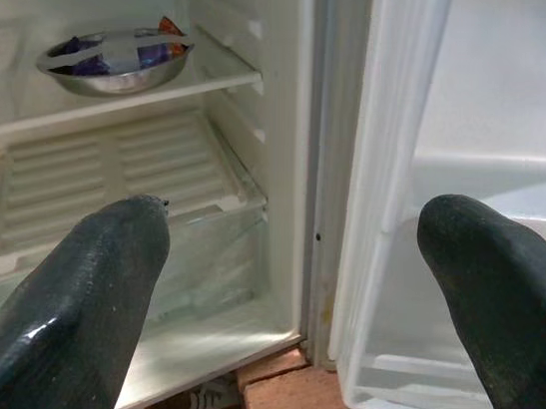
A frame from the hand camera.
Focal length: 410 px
Between point [207, 15] and point [517, 79], what's closest to the camera?
Answer:
point [517, 79]
Between point [381, 31] and point [498, 406], what's closest to the camera?
Answer:
point [498, 406]
Between point [377, 404] and point [166, 323], what's closest to the camera?
Answer:
point [377, 404]
Please tell me the depth of point [218, 358] as seen from the camera.
Answer:
638mm
Distance from point [381, 31] to point [517, 79]?
Answer:
121mm
Give the 3D distance separating point [218, 358] and point [207, 15].
Answer:
503mm
